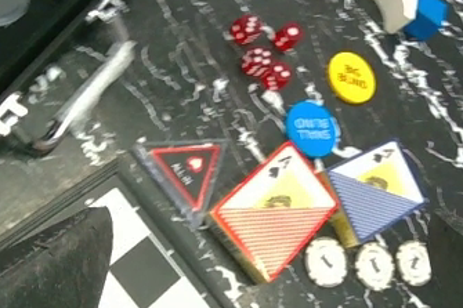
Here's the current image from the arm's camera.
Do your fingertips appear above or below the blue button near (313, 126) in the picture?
below
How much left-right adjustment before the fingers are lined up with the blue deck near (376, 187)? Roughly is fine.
right 9 centimeters
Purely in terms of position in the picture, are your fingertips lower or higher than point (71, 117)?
lower
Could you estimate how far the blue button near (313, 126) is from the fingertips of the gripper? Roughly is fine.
32 centimeters
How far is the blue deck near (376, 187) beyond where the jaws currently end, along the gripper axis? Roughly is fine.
19 centimeters
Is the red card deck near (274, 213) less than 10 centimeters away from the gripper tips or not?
no
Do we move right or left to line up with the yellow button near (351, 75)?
right
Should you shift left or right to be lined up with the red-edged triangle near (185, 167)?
left
